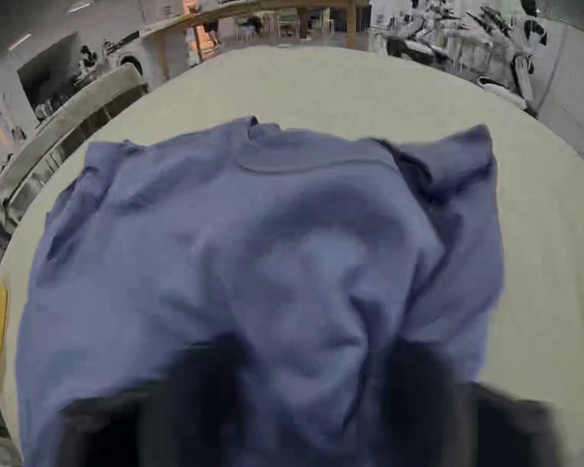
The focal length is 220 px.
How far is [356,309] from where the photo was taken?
12.1 centimetres

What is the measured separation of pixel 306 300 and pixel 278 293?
0.68 inches

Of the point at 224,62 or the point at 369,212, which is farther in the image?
the point at 224,62

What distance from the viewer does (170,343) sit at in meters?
0.130

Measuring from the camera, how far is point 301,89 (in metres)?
0.278

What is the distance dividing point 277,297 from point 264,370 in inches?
1.93

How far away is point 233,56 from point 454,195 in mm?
776

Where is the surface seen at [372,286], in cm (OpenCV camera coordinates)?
(4.7, 3.2, 12.1)

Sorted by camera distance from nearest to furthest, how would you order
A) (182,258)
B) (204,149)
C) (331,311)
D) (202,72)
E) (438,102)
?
(331,311), (182,258), (204,149), (438,102), (202,72)

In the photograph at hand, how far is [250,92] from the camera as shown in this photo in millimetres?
287

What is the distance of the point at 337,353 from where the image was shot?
0.373 ft

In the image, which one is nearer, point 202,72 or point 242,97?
point 242,97

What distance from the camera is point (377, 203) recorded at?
12.6 cm

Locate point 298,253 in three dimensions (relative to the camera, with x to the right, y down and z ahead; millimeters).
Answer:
(4, 13, 135)

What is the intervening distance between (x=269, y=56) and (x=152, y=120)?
41.3 cm

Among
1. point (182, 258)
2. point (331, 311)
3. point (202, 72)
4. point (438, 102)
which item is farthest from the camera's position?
point (202, 72)

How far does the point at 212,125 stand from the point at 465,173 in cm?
26.4

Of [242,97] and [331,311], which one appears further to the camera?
[242,97]

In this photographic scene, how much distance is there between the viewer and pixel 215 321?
0.441ft

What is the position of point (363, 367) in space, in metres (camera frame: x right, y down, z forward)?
(0.044, 0.084, 0.115)

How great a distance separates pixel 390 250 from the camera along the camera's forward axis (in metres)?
0.124

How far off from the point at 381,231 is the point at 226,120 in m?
0.215

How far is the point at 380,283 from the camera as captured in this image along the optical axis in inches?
4.74
